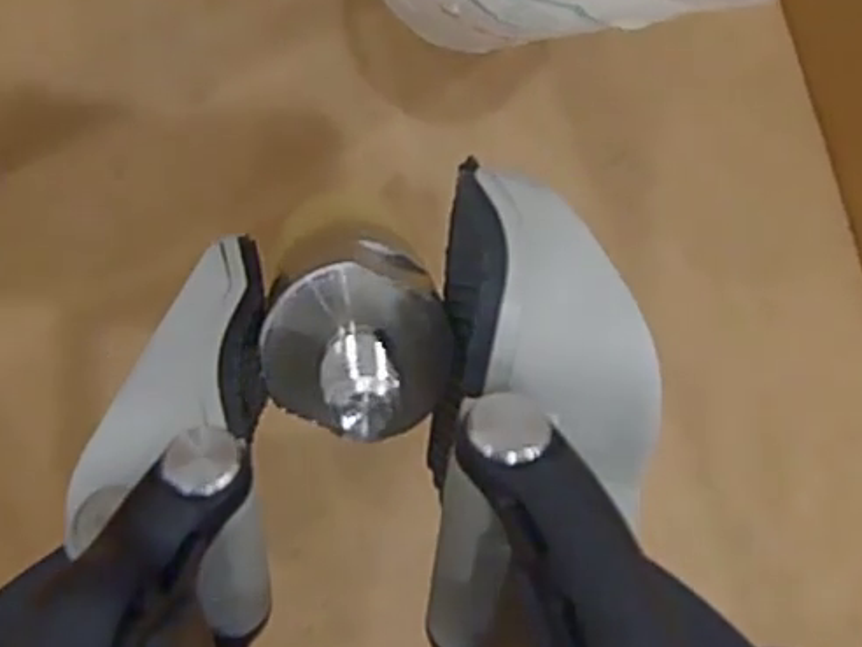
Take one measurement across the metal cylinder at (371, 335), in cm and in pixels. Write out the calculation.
True size: about 2.4 cm
Opposite edges: (268, 304), (450, 360)
Apparent size = sqrt((450 - 268)^2 + (360 - 304)^2) = 190 px
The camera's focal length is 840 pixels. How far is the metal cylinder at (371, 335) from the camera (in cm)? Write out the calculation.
Distance = focal length * true size / apparent size = 840 * 2.4 / 190 = 10.6 cm
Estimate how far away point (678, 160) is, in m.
0.17
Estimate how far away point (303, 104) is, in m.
0.16
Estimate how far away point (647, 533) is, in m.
0.18
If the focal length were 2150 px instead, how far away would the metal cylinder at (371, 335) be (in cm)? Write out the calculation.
Distance = focal length * true size / apparent size = 2150 * 2.4 / 190 = 27.2 cm
